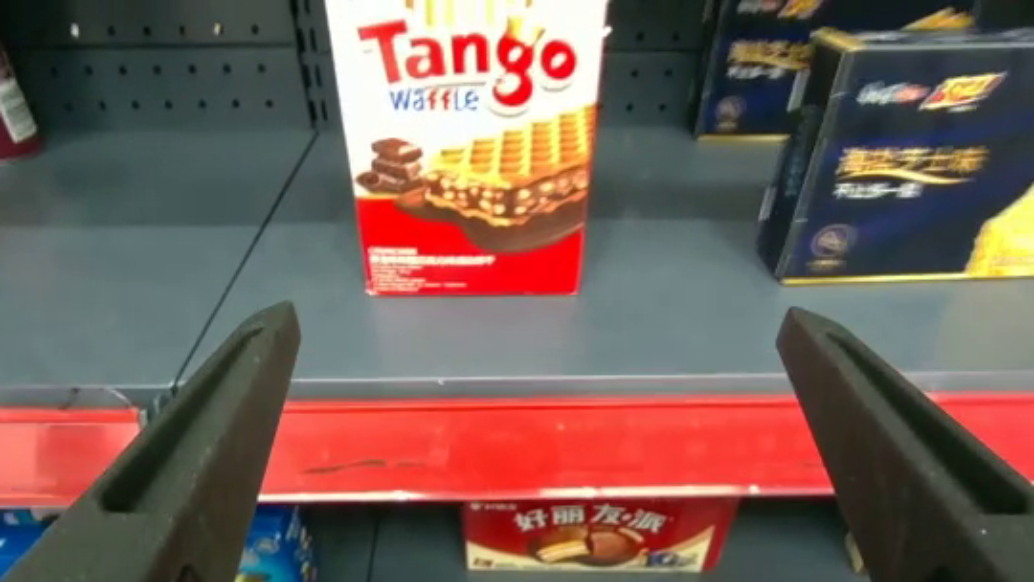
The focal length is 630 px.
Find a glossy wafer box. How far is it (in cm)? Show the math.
Location: (563, 535)
Edges: (466, 535), (726, 535)
Apparent size = 726 − 466 = 260 px
Physical size ≈ 24.2 cm
Distance from the camera = focal length × physical size / apparent size = 630 × 24.2 / 260 = 58.6 cm
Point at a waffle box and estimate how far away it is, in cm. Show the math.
Location: (466, 73)
Edges: (347, 147), (592, 147)
Apparent size = 592 − 347 = 245 px
Physical size ≈ 9.5 cm
Distance from the camera = focal length × physical size / apparent size = 630 × 9.5 / 245 = 24.4 cm
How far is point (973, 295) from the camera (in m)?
0.280
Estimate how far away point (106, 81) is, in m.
0.469
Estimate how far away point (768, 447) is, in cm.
23.8
